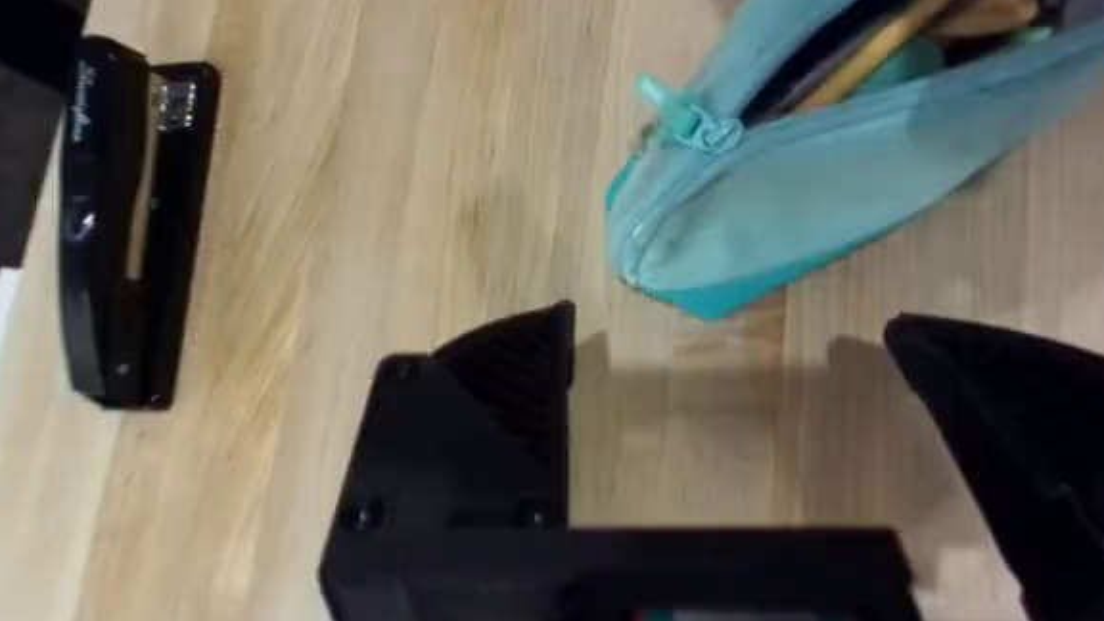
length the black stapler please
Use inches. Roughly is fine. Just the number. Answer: 7
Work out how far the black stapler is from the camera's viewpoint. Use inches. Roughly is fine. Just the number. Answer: 13
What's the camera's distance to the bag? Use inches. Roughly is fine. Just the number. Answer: 9
